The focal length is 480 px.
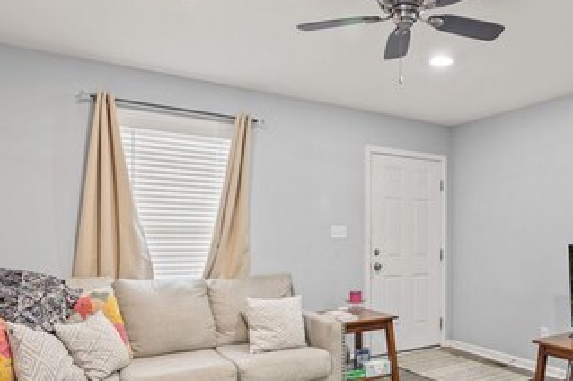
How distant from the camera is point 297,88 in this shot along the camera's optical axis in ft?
13.9

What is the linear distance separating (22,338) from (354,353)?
235 cm

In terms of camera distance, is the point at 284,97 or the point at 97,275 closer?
the point at 97,275

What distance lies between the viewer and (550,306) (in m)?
3.85

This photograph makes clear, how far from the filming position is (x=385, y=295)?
15.6 feet

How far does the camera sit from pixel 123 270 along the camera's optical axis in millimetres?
3771

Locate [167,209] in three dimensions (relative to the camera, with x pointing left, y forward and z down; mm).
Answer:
(883, 4054, 178)

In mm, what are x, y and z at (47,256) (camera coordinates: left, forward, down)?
(1600, 3691, 488)

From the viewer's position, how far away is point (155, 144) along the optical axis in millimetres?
4061

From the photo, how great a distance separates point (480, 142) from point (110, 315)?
12.3ft

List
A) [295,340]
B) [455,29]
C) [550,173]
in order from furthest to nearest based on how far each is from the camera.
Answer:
[550,173] > [295,340] > [455,29]

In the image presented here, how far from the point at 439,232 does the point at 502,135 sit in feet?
4.02

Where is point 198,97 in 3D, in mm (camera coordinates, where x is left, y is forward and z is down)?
(647, 4172, -707)

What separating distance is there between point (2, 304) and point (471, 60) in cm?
329

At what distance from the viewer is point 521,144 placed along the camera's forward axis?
4.34 metres

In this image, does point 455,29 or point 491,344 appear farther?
point 491,344

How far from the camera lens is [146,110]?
4.02 metres

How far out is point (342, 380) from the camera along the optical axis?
3345 millimetres

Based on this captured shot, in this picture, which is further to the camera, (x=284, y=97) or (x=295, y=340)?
(x=284, y=97)

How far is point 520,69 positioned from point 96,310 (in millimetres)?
3329

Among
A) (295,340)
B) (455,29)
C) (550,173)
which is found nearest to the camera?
(455,29)

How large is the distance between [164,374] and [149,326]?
563 millimetres

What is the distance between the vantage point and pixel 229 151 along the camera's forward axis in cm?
421
